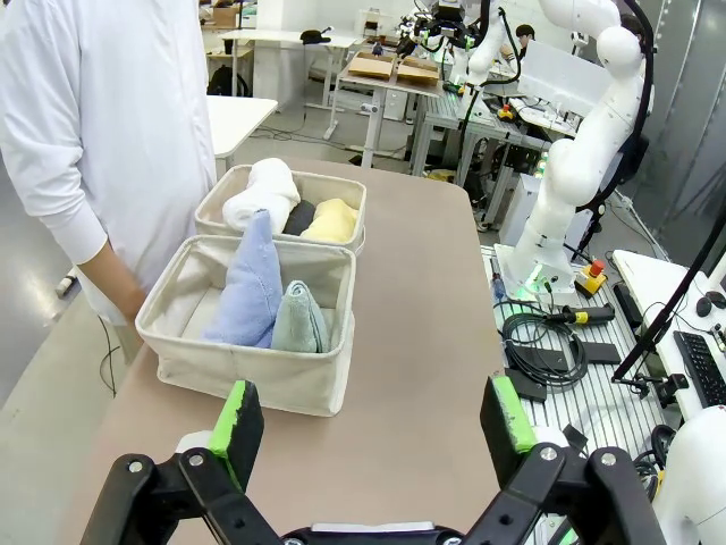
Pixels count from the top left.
Q1. Is point <323, 66> nearer to the camera than point <501, 198>, or the other way round?
A1. point <501, 198>

Q2. From the camera, how far is point <525, 94>?
A2. 2.38 meters

Q3. Say how far point <323, 66> is from point <247, 32>.
A3. 1.47 meters

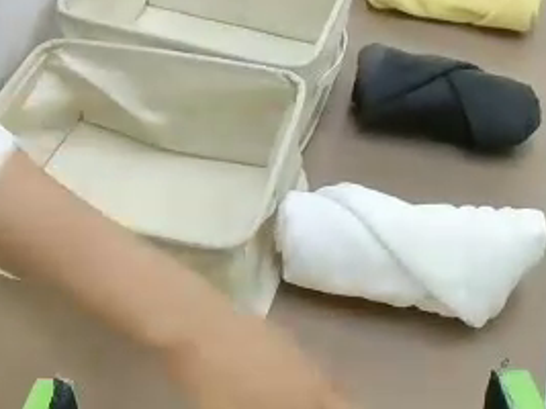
Q4. Is point <438, 248> nearer to the camera than point <135, 320>, or the other way round?
A4. point <135, 320>

Q5. From the camera, how far is point <334, 293>?
A5. 0.69 meters

Q6. Say how far point <11, 13> is from point <236, 9>.
A6. 0.30 meters

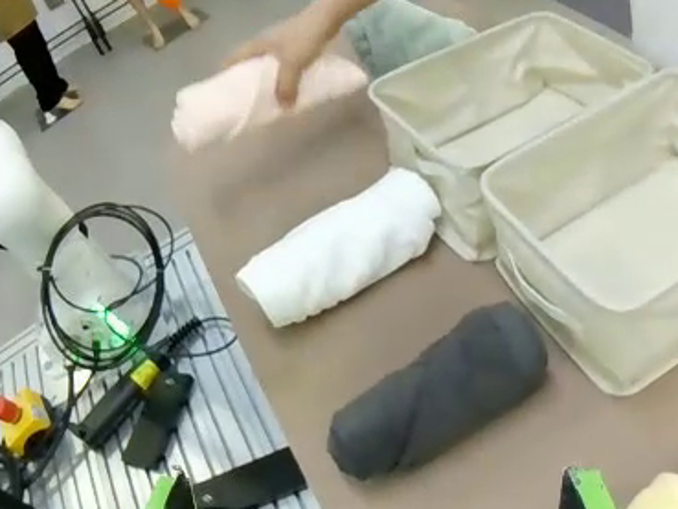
Q7. Is point <48, 480> nearer to the camera than point <182, 70>, or the other way round?
A7. point <48, 480>

Q8. From the camera, how far is point <184, 63>?
A8. 3.42 meters

Q9. Say how far point <182, 70> is from point <576, 460>.
A9. 3.22 meters

